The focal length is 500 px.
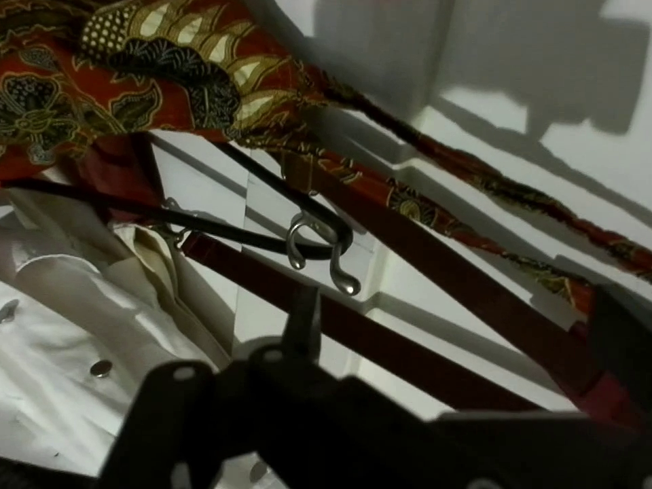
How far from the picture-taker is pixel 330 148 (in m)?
0.345

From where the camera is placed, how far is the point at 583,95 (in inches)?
9.46

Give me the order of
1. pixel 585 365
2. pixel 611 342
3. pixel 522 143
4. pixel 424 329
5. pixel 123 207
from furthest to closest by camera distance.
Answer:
1. pixel 123 207
2. pixel 424 329
3. pixel 522 143
4. pixel 585 365
5. pixel 611 342

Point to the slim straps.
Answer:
[617, 248]

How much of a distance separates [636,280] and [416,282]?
5.56 inches

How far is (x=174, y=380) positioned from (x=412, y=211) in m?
0.187

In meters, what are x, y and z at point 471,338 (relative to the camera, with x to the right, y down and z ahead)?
(0.098, 0.063, 0.328)

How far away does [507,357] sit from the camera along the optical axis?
1.023 ft

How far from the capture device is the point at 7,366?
1.514 feet

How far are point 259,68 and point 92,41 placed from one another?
0.093 meters

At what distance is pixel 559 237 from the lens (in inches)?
10.44

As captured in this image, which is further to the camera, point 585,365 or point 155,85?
point 155,85

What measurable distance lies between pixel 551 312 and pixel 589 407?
70 mm

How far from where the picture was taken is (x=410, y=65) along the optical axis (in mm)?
291

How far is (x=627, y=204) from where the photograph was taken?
0.238m

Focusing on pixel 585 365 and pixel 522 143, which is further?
pixel 522 143

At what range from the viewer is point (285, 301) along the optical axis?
1.280 feet

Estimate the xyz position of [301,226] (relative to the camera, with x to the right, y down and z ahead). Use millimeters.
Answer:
(-18, -13, 374)
